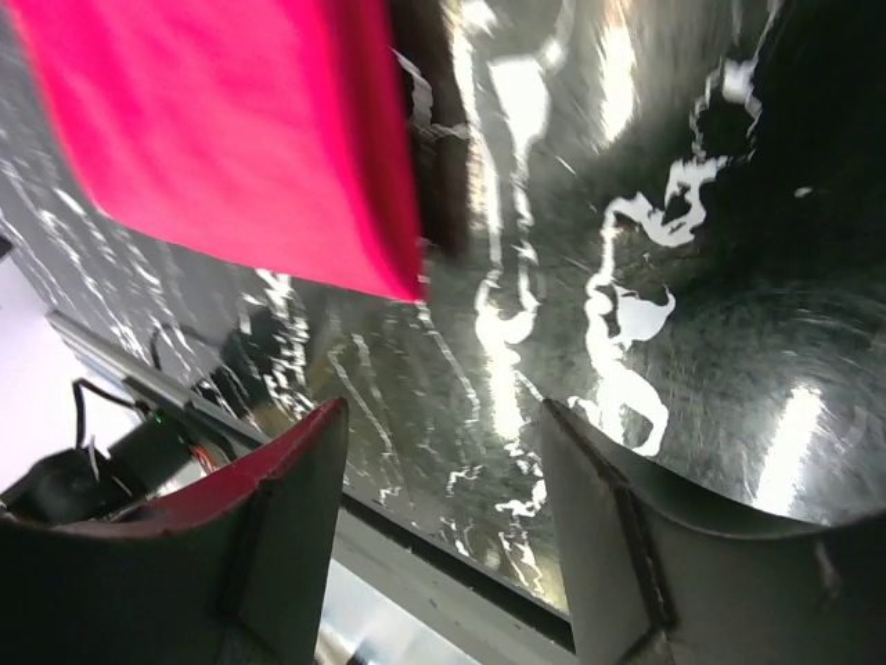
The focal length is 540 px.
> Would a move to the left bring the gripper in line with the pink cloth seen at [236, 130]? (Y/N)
Y
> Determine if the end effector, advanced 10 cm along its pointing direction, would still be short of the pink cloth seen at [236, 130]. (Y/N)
N
